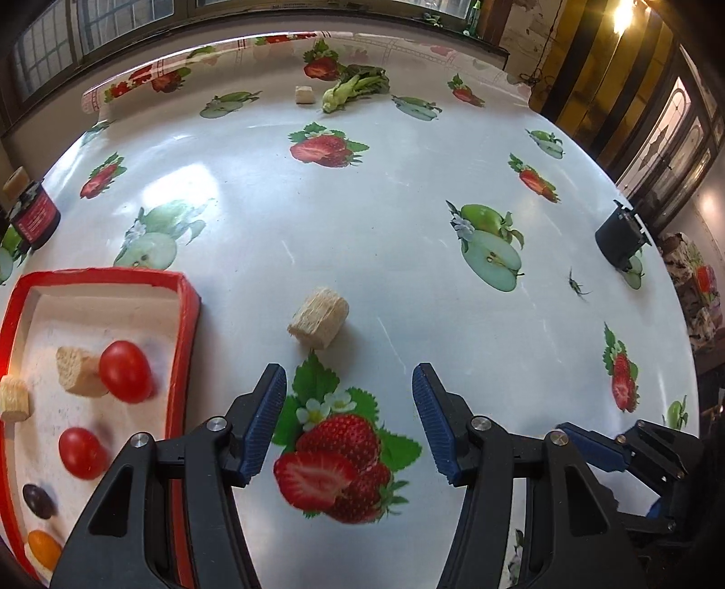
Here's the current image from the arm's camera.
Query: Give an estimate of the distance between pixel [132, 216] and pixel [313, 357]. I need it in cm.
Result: 20.0 centimeters.
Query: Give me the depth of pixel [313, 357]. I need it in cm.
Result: 14.6 centimeters.
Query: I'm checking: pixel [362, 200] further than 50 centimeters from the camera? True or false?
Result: False.
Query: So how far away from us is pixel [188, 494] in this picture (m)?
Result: 0.047 meters.
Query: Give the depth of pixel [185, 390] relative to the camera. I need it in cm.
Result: 11.9 centimeters.
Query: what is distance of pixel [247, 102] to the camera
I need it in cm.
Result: 29.4 centimeters.
